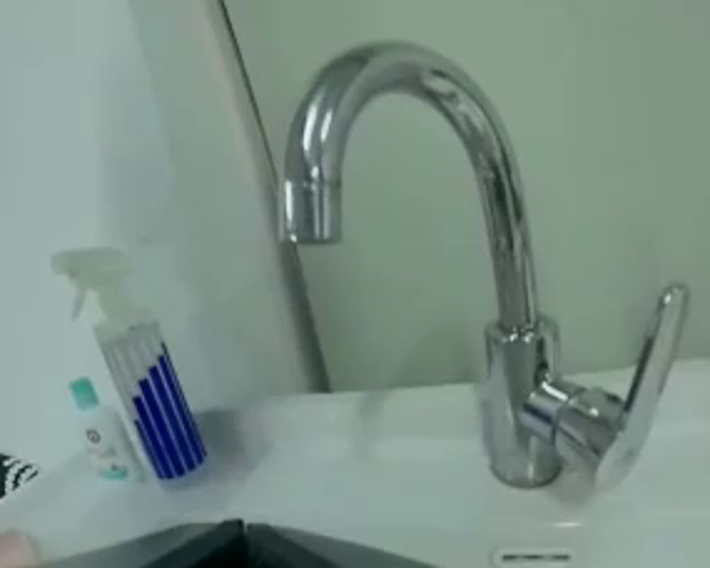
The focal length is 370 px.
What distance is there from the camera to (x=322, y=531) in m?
0.233

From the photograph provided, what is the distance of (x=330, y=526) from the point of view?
0.237 meters

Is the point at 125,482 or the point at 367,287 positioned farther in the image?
the point at 367,287

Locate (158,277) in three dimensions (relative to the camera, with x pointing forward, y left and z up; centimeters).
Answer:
(37.6, 21.4, 1.1)

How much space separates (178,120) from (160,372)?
0.870 feet

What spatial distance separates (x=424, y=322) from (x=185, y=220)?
0.306m

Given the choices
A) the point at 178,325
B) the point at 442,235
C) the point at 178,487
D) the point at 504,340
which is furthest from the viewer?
the point at 442,235

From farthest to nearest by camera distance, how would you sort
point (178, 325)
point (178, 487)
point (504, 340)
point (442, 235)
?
1. point (442, 235)
2. point (178, 325)
3. point (178, 487)
4. point (504, 340)

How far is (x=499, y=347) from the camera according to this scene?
0.752ft

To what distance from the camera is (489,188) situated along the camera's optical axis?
204 mm

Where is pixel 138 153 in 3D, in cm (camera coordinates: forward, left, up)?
(35.0, 22.1, 14.8)

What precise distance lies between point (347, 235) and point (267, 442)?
26.8 centimetres

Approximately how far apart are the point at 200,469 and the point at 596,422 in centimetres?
32.9

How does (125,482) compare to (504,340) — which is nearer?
(504,340)

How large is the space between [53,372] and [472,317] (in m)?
0.649

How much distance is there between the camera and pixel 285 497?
0.273 meters

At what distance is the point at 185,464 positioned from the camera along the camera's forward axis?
1.008 feet

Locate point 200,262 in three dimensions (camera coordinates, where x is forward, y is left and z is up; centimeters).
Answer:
(36.0, 15.4, 2.4)

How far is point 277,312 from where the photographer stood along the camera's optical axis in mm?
472

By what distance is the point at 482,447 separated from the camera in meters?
0.279

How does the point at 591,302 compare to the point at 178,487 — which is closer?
the point at 178,487

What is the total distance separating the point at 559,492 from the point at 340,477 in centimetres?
16.3

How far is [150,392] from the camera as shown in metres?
0.290
